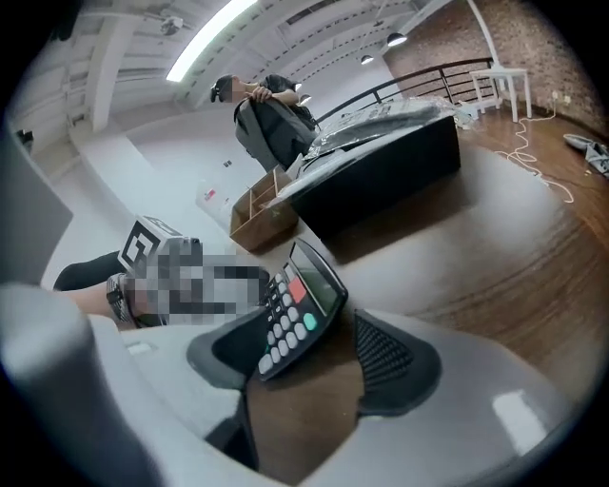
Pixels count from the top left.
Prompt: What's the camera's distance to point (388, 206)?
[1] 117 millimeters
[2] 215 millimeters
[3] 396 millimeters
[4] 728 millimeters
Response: 2

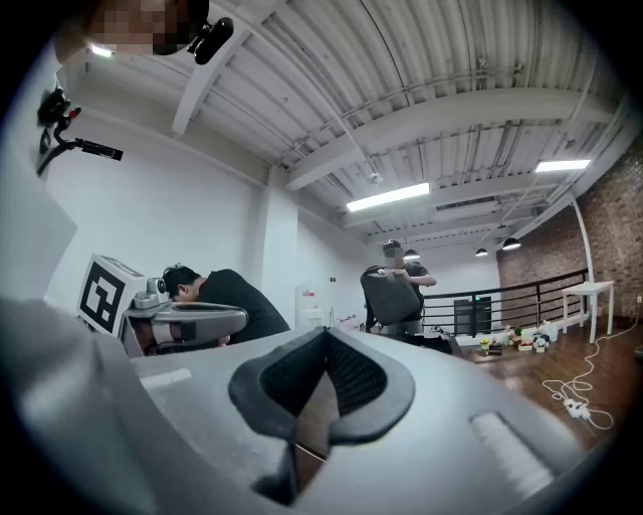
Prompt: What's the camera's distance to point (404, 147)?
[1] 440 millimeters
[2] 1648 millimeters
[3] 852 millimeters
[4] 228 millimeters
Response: 2

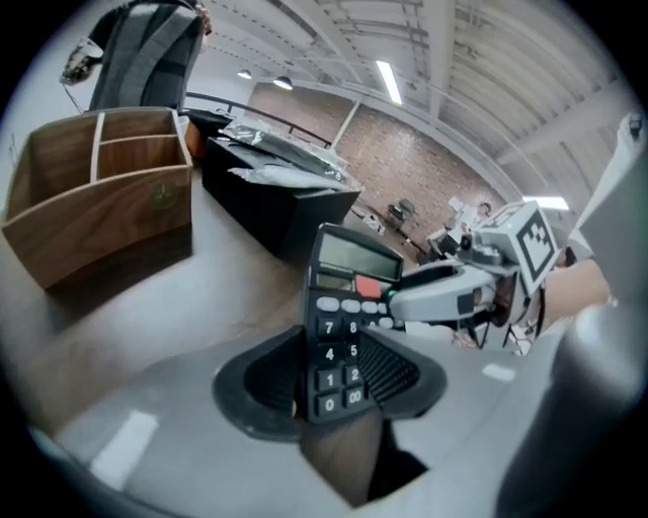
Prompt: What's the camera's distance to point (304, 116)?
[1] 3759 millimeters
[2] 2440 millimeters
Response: 1

